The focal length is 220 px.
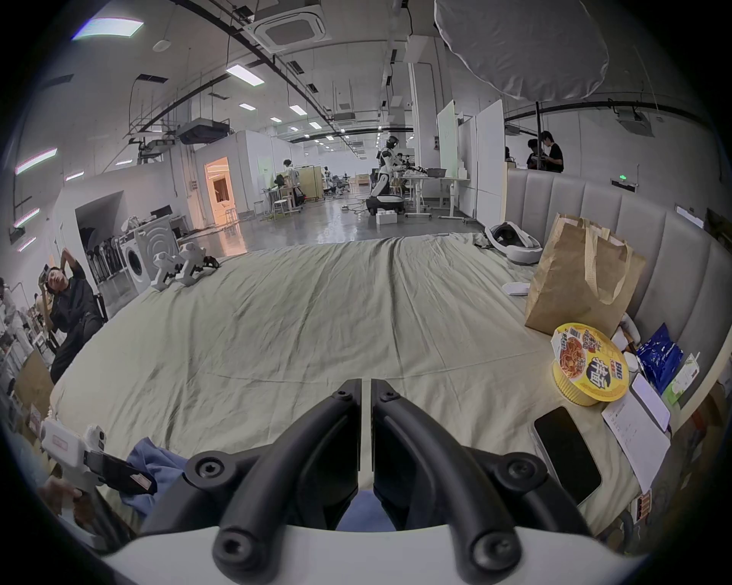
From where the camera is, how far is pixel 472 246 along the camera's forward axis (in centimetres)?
82.8

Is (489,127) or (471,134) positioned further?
(471,134)

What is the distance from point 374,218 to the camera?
3876 mm

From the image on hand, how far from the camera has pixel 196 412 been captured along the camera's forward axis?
26.2 cm

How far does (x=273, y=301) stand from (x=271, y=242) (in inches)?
126.33

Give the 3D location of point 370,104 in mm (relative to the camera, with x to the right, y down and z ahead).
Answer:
(131, -6182, 5387)

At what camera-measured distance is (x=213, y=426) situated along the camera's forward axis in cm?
24.7

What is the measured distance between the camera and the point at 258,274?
2.462ft

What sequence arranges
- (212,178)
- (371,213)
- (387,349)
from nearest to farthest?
(387,349) < (371,213) < (212,178)

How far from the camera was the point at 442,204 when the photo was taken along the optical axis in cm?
447.4

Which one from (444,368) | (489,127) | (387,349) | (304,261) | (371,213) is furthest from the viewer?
(371,213)

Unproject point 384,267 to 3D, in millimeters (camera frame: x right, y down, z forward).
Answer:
(60, -83, 703)

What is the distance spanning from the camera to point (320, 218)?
441.9cm

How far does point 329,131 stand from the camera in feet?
18.827

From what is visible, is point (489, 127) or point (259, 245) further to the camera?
point (259, 245)

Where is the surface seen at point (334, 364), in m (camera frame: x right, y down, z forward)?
(-0.056, 0.127, 0.369)

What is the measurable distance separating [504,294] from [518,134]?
345.28 inches

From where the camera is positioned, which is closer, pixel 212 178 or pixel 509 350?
pixel 509 350

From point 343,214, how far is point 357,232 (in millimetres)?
1552

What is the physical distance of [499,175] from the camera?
2103 mm

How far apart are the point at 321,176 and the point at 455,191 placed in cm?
420.6

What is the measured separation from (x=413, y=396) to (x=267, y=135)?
27.260 ft

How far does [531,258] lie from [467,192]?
343.6cm
